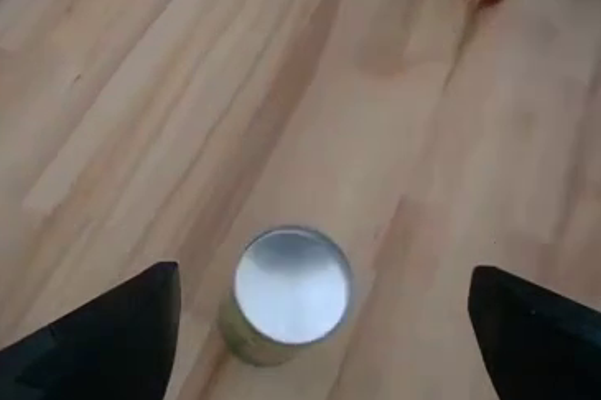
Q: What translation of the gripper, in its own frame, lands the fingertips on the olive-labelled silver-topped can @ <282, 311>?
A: Left: 0.014 m; down: 0.096 m; forward: 0.151 m.
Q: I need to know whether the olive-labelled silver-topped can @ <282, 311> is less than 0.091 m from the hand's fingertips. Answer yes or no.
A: No.
